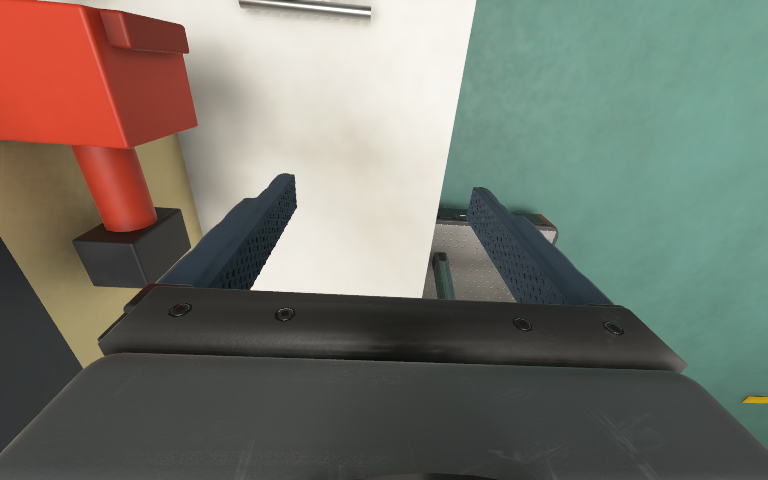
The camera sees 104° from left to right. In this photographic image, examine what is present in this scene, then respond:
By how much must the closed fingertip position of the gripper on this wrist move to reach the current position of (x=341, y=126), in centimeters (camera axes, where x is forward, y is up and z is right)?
(13.3, 9.9, -4.8)

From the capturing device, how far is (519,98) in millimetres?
1110

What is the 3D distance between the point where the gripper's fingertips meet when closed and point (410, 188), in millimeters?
178

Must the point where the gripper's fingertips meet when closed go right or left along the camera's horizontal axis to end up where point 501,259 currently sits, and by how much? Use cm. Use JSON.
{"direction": "right", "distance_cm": 6.0}

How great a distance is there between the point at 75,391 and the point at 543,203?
1489 millimetres

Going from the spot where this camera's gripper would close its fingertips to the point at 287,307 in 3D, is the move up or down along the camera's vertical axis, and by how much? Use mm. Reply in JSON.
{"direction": "down", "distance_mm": 46}

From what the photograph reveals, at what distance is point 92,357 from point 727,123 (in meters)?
1.912

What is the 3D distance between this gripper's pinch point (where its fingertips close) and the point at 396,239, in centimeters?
21.1

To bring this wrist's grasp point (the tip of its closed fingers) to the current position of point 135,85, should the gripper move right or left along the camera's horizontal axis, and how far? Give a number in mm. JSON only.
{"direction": "left", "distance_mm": 138}

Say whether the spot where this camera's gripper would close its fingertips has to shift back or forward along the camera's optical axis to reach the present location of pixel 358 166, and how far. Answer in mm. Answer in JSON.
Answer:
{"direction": "forward", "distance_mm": 156}

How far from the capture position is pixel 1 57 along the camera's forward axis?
0.143 meters

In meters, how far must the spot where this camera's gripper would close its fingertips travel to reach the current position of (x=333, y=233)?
0.213

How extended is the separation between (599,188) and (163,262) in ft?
5.070

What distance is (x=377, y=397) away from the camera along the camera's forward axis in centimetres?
5.5

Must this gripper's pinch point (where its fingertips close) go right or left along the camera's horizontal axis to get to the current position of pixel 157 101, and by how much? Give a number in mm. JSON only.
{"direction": "left", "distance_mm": 139}

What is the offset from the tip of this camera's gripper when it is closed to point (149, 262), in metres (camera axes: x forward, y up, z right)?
(0.014, -0.046, -0.172)

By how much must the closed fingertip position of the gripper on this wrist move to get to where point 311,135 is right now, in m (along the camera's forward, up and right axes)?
(0.137, 0.090, -0.083)

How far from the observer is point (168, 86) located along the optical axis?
0.635 feet

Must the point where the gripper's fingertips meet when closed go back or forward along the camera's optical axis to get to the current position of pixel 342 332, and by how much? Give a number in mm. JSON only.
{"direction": "back", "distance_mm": 138}

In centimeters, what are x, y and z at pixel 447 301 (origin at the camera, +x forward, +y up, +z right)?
(8.1, -1.7, 1.7)
